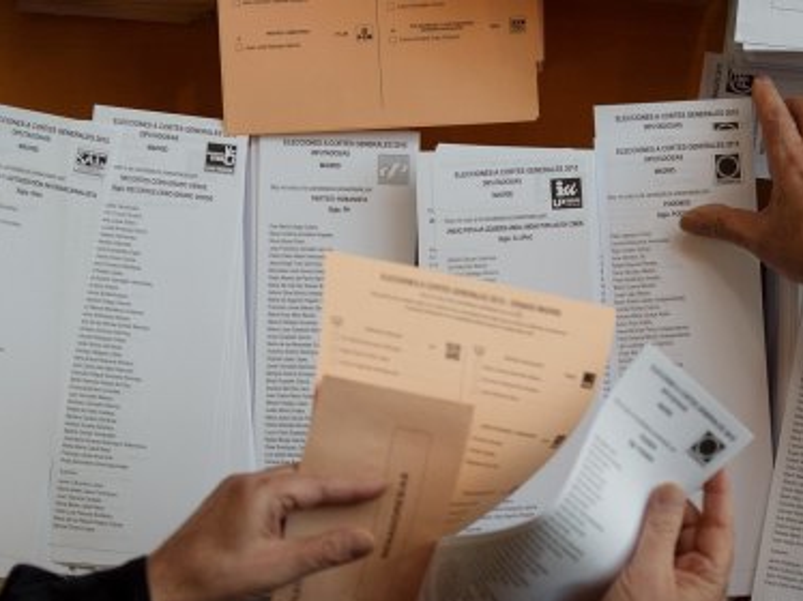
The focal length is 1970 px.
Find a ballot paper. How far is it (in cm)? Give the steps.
Location: (688, 269)
Opposite edges: (653, 106), (748, 591)
Apparent span = sqrt((748 - 653)**2 + (591 - 106)**2) = 494 px
Physical span ~ 29.9 cm
Distance = focal length * physical span / apparent span = 1970 * 29.9 / 494 = 119.2 cm
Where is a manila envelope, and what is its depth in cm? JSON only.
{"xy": [391, 518], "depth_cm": 100.5}
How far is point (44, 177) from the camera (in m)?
1.19
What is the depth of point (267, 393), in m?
1.19
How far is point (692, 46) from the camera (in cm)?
126.1
